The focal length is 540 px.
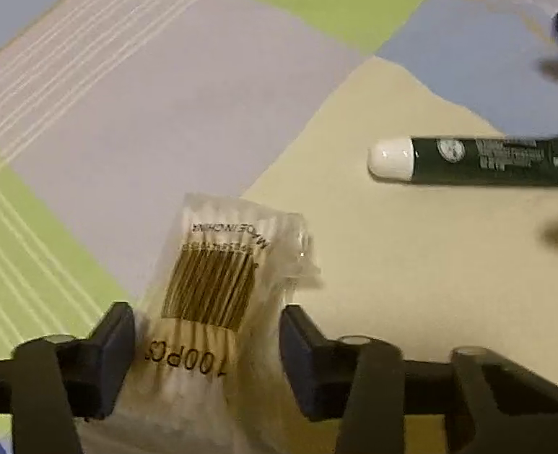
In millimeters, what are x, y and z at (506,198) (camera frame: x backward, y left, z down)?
(-182, -82, -9)

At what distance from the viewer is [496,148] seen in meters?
0.183

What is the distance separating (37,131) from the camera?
0.215 metres

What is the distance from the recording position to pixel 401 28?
22.7 centimetres

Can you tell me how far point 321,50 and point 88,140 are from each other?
0.348 feet

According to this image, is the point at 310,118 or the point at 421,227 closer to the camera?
the point at 421,227

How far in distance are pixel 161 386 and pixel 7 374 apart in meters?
0.054

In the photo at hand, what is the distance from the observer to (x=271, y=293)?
15.0 centimetres

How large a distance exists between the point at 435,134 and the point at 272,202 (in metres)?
0.068

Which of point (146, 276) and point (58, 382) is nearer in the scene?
point (58, 382)

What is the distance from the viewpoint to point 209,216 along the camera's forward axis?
0.157 metres

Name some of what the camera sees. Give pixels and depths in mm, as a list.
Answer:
- tube (472,160): 179 mm

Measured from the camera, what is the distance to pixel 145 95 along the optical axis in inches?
8.63

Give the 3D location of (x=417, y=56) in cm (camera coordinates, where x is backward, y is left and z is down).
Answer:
(-21.8, -6.1, -7.2)

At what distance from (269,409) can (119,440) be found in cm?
4.2

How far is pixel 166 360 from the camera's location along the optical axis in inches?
5.38

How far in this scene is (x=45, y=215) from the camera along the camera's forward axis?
19.3 cm

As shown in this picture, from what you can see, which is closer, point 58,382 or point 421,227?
point 58,382
